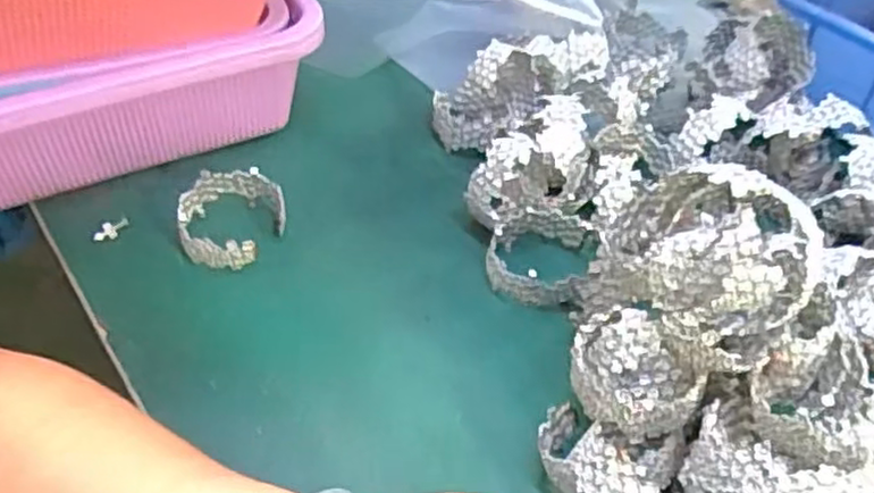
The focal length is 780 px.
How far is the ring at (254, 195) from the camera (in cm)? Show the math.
Endpoints: (175, 218), (287, 218)
Real size ≈ 6.7 cm
Size in pixels = 287 - 175 = 112 px
Distance from the camera = focal length * real size / size in pixels = 780 * 6.7 / 112 = 46.7 cm
